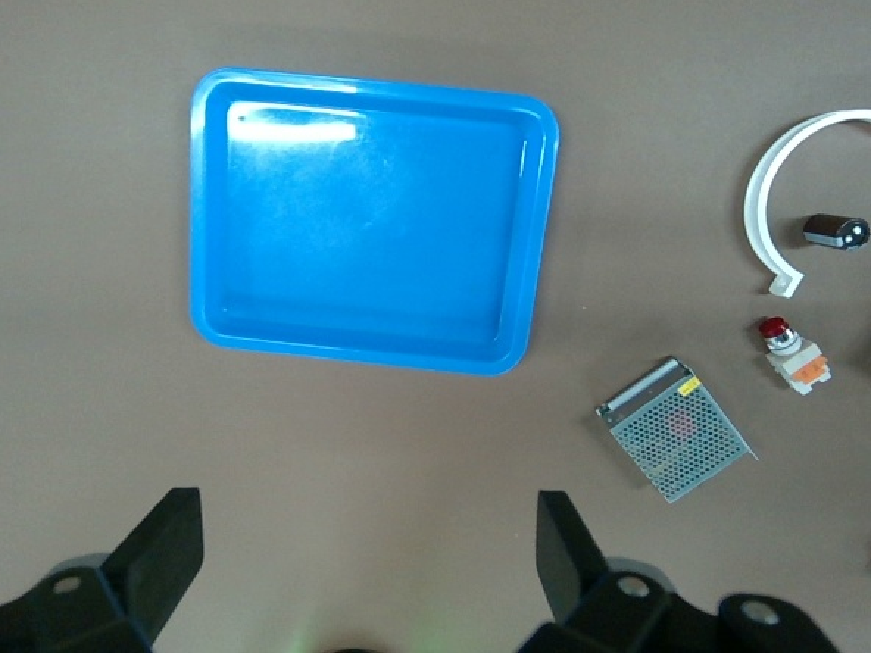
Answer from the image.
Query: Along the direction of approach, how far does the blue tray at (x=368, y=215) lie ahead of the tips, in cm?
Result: 41.1
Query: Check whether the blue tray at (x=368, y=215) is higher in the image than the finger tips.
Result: yes
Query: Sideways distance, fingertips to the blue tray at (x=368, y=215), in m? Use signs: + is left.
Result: +0.026
